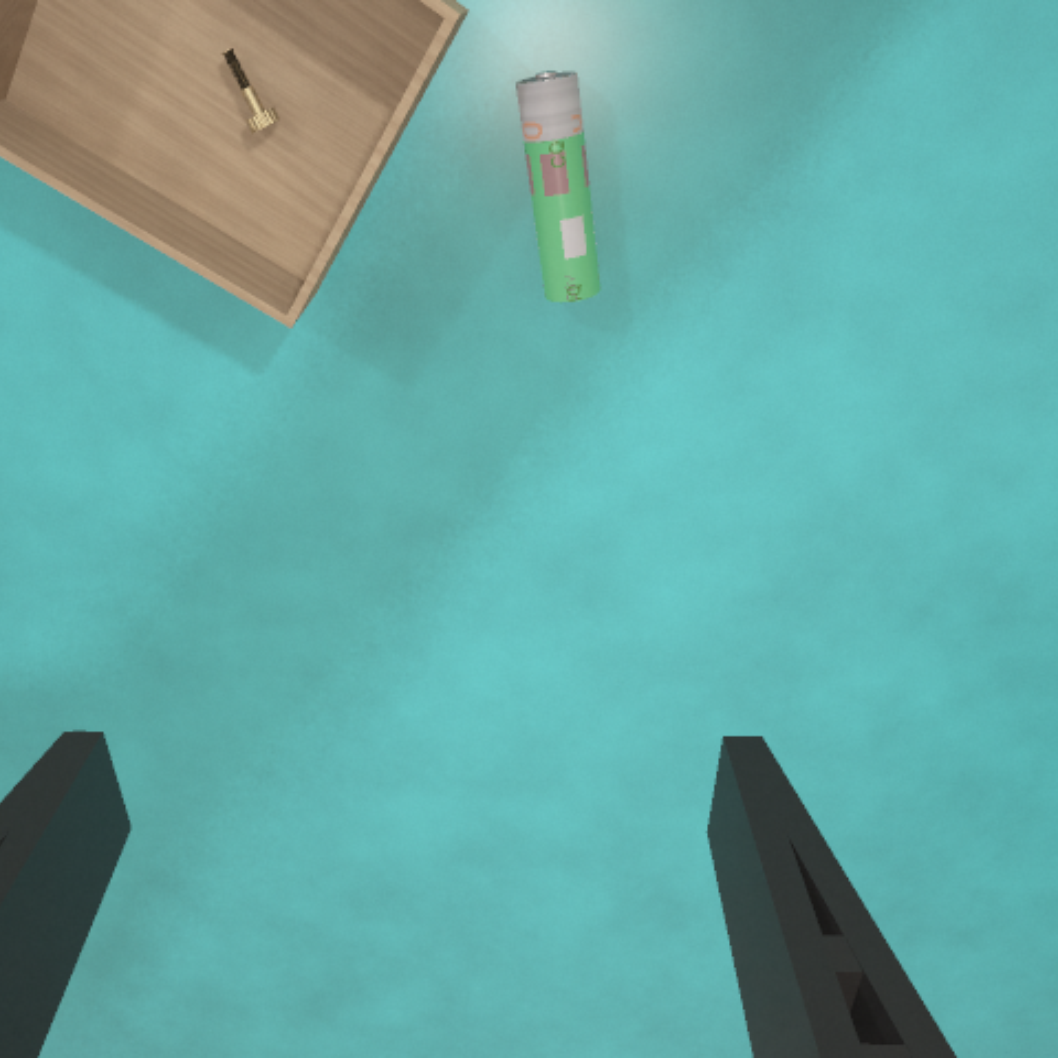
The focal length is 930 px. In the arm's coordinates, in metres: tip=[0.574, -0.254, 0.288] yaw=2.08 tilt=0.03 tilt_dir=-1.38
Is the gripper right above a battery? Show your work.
Battery: at (558, 184)
Going straight down, the gripper lands at: (499, 244)
Gap right in the image: about 0.019 m
Gap up in the image: about 0.023 m
Image right, in the arm's axes = (cos(yaw), sin(yaw)) = (cos(2.08), sin(2.08)) = (-0.487, 0.873)
Image up, in the arm's axes = (-sin(yaw), cos(yaw)) = (-0.873, -0.487)
Move = gap right * image right + gap up * image up = 0.019 * (-0.487, 0.873) + 0.023 * (-0.873, -0.487) = (-0.029, 0.005) m
Target = tip + move = (0.574, -0.254) + (-0.029, 0.005) = (0.545, -0.249) m
Distance to move = sqrt((-0.029)^2 + 0.005^2) = 0.029 m
Lined up (within 0.02 m)? 0.029 >= 0.02, so no
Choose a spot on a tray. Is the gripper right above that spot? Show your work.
Tray: at (181, 117)
Going straight down, the gripper lands at: (499, 244)
Gap right in the image: about -0.098 m
Gap up in the image: about 0.038 m
Image right, in the arm's axes = (cos(yaw), sin(yaw)) = (cos(2.08), sin(2.08)) = (-0.487, 0.873)
Image up, in the arm's axes = (-sin(yaw), cos(yaw)) = (-0.873, -0.487)
Move = gap right * image right + gap up * image up = -0.098 * (-0.487, 0.873) + 0.038 * (-0.873, -0.487) = (0.015, -0.104) m
Target = tip + move = (0.574, -0.254) + (0.015, -0.104) = (0.589, -0.358) m
Distance to move = sqrt(0.015^2 + (-0.104)^2) = 0.105 m
Lined up (within 0.02 m)? 0.105 >= 0.02, so no
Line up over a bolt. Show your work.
Bolt: at (250, 95)
Going straight down, the gripper lands at: (499, 244)
Gap right in the image: about -0.074 m
Gap up in the image: about 0.046 m
Image right, in the arm's axes = (cos(yaw), sin(yaw)) = (cos(2.08), sin(2.08)) = (-0.487, 0.873)
Image up, in the arm's axes = (-sin(yaw), cos(yaw)) = (-0.873, -0.487)
Move = gap right * image right + gap up * image up = -0.074 * (-0.487, 0.873) + 0.046 * (-0.873, -0.487) = (-0.004, -0.087) m
Target = tip + move = (0.574, -0.254) + (-0.004, -0.087) = (0.570, -0.341) m
Distance to move = sqrt((-0.004)^2 + (-0.087)^2) = 0.087 m
Lined up before moving (within 0.02 m)? 0.087 >= 0.02, so no
